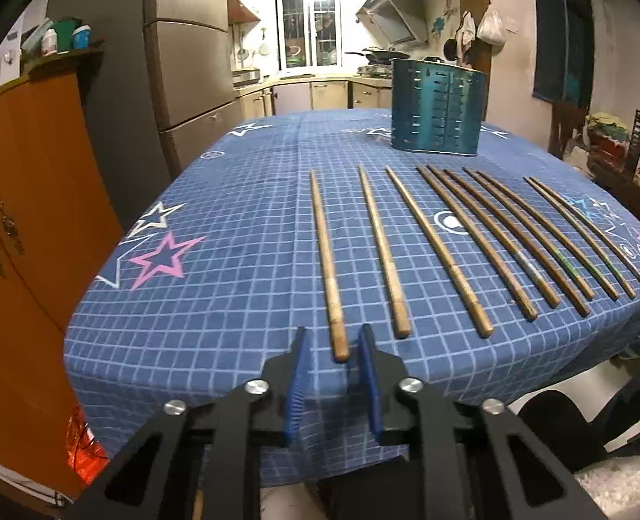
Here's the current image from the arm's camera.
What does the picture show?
A two-fingered gripper is in front of a row of wooden chopsticks on a blue checked tablecloth in a kitchen.
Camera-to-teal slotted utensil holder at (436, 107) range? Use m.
0.316
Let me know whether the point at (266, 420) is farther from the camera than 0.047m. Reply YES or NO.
YES
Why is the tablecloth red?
The tablecloth is blue, not red.
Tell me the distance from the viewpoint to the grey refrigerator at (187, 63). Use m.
0.604
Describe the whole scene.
A black gripper reaches toward a table with a blue checked, star-patterned cloth, where wooden chopsticks are laid out side by side near a teal slotted holder. A grey refrigerator and a wooden cabinet stand on the left. Behind the table is a kitchen counter with a window, a stove and a range hood.
